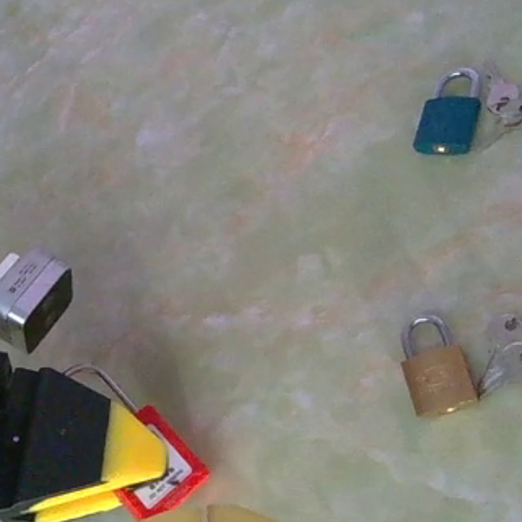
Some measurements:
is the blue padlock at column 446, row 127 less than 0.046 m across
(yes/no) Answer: yes
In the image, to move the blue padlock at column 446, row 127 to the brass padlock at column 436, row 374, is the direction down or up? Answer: down
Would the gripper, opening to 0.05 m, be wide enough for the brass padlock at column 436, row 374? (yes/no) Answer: yes
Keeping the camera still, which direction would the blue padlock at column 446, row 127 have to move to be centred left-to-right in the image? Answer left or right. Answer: left
